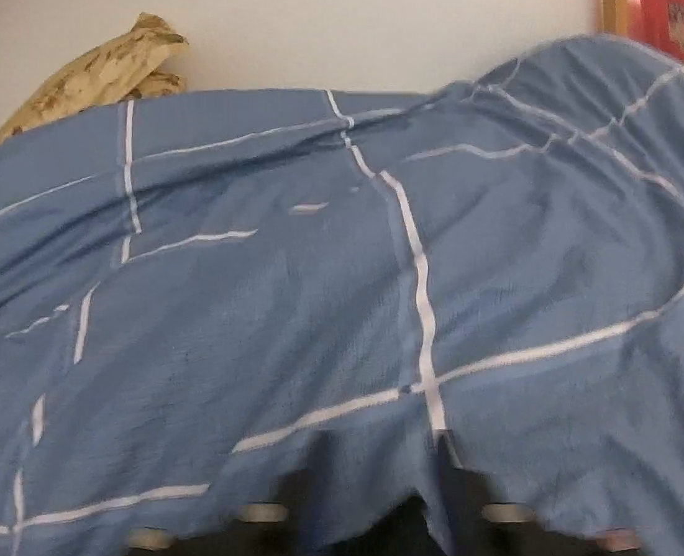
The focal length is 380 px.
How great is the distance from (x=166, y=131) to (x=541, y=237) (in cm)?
50.1

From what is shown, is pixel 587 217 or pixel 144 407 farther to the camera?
pixel 587 217

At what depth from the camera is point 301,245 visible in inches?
11.22

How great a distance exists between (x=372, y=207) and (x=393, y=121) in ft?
1.219

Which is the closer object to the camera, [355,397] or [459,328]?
[355,397]

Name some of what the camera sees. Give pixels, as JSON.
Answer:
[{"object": "mottled beige pillow", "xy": [98, 77]}]

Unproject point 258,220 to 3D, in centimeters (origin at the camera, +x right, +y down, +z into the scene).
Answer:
(-9.1, -6.3, 40.9)

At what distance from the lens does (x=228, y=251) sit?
35.6 cm

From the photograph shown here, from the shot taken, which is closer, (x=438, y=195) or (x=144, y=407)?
(x=144, y=407)

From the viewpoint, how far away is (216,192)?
0.489m

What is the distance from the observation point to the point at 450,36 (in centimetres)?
72.3

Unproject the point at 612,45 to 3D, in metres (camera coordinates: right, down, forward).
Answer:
(0.511, -0.503, 0.524)

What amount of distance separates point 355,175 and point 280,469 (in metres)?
0.386

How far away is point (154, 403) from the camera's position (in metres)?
0.214

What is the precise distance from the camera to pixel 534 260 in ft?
0.870

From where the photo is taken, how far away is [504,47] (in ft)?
2.397

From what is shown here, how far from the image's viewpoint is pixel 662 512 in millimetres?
116

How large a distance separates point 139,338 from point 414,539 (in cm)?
23.5
